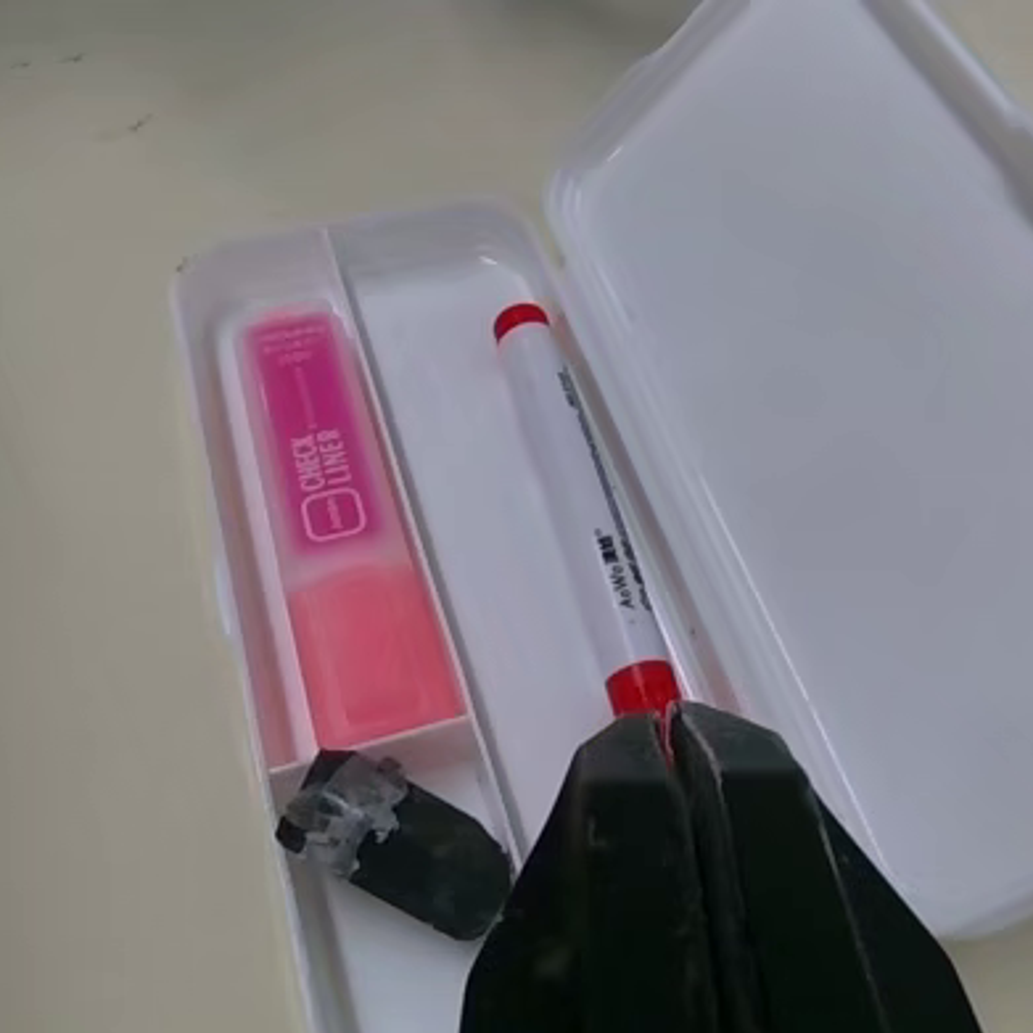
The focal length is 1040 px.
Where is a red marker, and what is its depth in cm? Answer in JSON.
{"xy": [582, 550], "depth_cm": 20.6}
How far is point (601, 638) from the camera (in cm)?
19.9
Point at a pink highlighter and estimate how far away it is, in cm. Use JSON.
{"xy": [339, 561], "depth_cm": 19.8}
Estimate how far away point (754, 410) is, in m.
0.21
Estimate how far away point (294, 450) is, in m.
0.21
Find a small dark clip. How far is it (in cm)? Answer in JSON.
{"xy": [392, 841], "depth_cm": 16.9}
